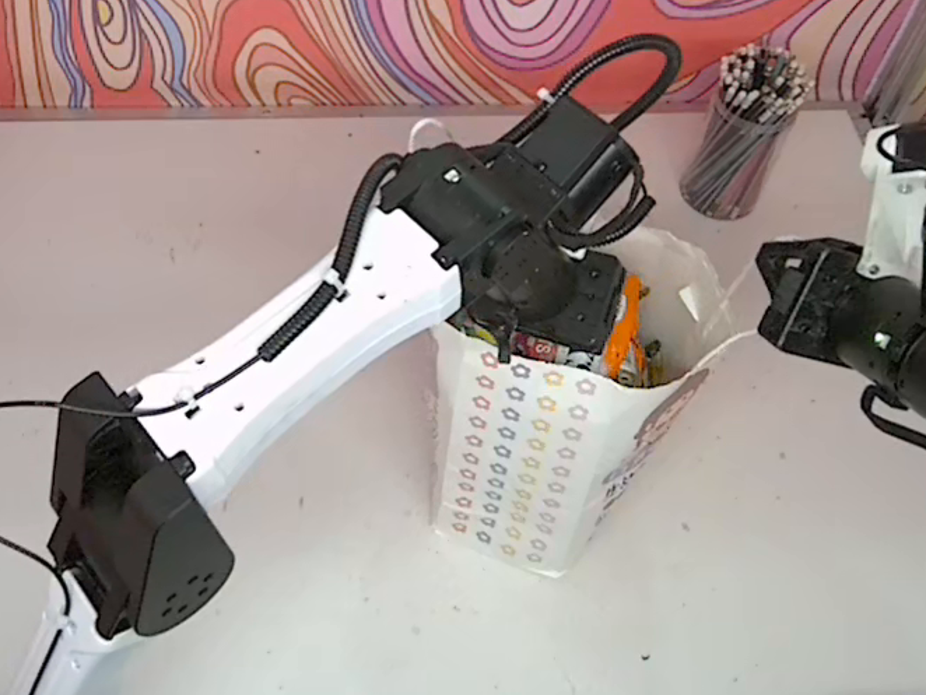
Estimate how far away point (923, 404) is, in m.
0.52
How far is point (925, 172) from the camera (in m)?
0.56
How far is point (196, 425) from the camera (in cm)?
50.2
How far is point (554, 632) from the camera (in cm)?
85.6
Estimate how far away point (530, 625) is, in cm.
85.8
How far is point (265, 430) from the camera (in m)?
0.53
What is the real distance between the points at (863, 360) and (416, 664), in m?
0.47
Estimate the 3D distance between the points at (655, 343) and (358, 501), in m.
0.30
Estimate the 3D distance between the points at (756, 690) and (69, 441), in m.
0.62
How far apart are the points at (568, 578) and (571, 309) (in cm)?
29.9
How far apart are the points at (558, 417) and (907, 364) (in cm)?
25.6
